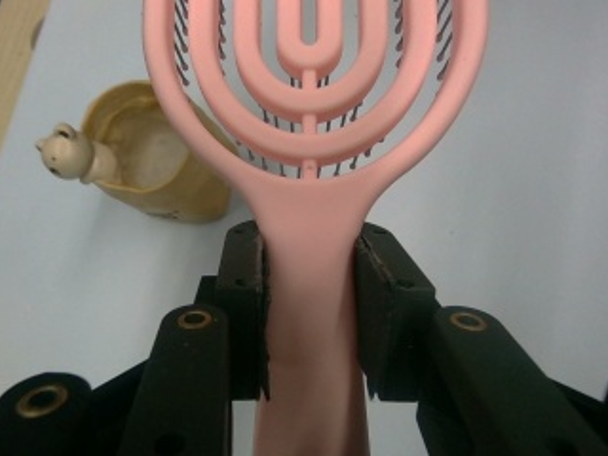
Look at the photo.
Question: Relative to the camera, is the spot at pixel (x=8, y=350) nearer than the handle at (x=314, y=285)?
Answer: no

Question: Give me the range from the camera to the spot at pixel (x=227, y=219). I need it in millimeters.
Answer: It's about 283 millimeters away.

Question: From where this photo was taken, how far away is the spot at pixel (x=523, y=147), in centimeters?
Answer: Depth: 25.6 centimeters.

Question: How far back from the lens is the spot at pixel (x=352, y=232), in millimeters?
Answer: It's about 80 millimeters away.

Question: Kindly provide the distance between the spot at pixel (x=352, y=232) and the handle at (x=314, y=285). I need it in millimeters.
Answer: About 13 millimeters.

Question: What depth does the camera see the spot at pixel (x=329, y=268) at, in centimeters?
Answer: About 8.0 centimeters.

